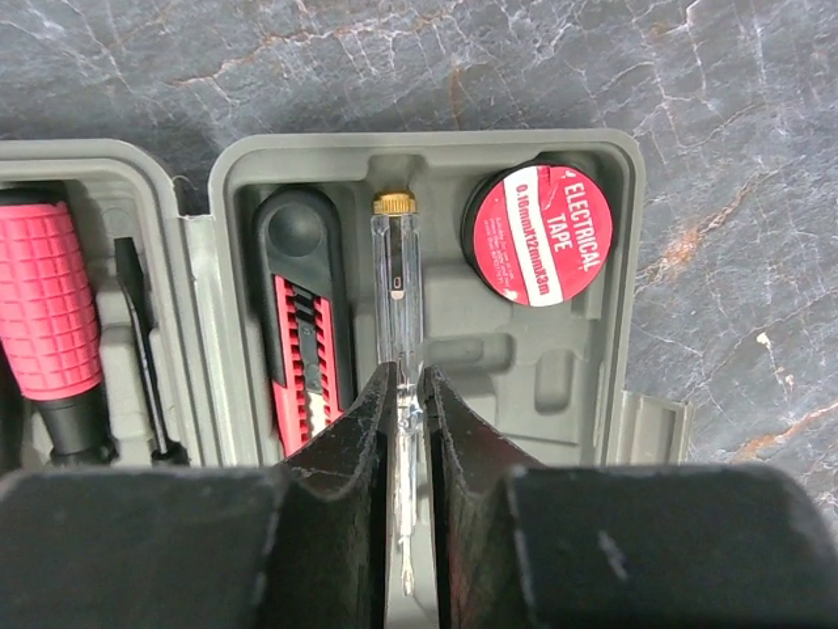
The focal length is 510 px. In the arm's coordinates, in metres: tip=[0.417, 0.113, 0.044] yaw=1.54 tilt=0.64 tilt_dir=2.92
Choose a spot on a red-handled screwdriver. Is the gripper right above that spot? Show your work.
Red-handled screwdriver: at (47, 313)
Where the gripper would land: (397, 345)
Gap right in the picture ≈ -0.095 m
Gap up in the picture ≈ 0.022 m
Picture right, in the arm's axes = (cos(yaw), sin(yaw)) = (cos(1.54), sin(1.54)) = (0.031, 1.000)
Picture up, in the arm's axes = (-sin(yaw), cos(yaw)) = (-1.000, 0.031)
Move = gap right × picture right + gap up × picture up = -0.095 × (0.031, 1.000) + 0.022 × (-1.000, 0.031) = (-0.025, -0.094) m
Goal = tip + move = (0.417, 0.113) + (-0.025, -0.094) = (0.392, 0.019) m
Distance to move = √((-0.025)² + (-0.094)²) = 0.097 m
Lined up (within 0.02 m)? 0.097 ≥ 0.02, so no
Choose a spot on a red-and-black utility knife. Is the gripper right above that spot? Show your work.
Red-and-black utility knife: at (304, 302)
Where the gripper would land: (397, 345)
Gap right in the picture ≈ -0.029 m
Gap up in the picture ≈ 0.021 m
Picture right, in the arm's axes = (cos(yaw), sin(yaw)) = (cos(1.54), sin(1.54)) = (0.031, 1.000)
Picture up, in the arm's axes = (-sin(yaw), cos(yaw)) = (-1.000, 0.031)
Move = gap right × picture right + gap up × picture up = -0.029 × (0.031, 1.000) + 0.021 × (-1.000, 0.031) = (-0.022, -0.028) m
Goal = tip + move = (0.417, 0.113) + (-0.022, -0.028) = (0.395, 0.085) m
Distance to move = √((-0.022)² + (-0.028)²) = 0.036 m
Lined up (within 0.02 m)? 0.036 ≥ 0.02, so no
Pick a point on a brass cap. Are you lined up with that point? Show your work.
Brass cap: at (394, 203)
Where the gripper would land: (397, 345)
Gap right in the picture ≈ -0.003 m
Gap up in the picture ≈ 0.049 m
Picture right, in the arm's axes = (cos(yaw), sin(yaw)) = (cos(1.54), sin(1.54)) = (0.031, 1.000)
Picture up, in the arm's axes = (-sin(yaw), cos(yaw)) = (-1.000, 0.031)
Move = gap right × picture right + gap up × picture up = -0.003 × (0.031, 1.000) + 0.049 × (-1.000, 0.031) = (-0.049, -0.001) m
Goal = tip + move = (0.417, 0.113) + (-0.049, -0.001) = (0.368, 0.112) m
Distance to move = √((-0.049)² + (-0.001)²) = 0.049 m
Lined up (within 0.02 m)? 0.049 ≥ 0.02, so no
